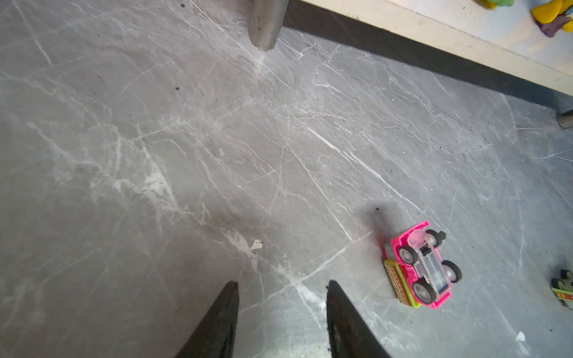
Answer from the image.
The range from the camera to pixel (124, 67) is 13.1 cm.
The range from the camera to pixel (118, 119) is 12.4 cm.
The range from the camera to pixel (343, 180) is 16.6 cm.
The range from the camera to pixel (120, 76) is 12.9 cm.
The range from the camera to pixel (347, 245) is 15.5 cm.
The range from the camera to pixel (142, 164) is 12.3 cm.
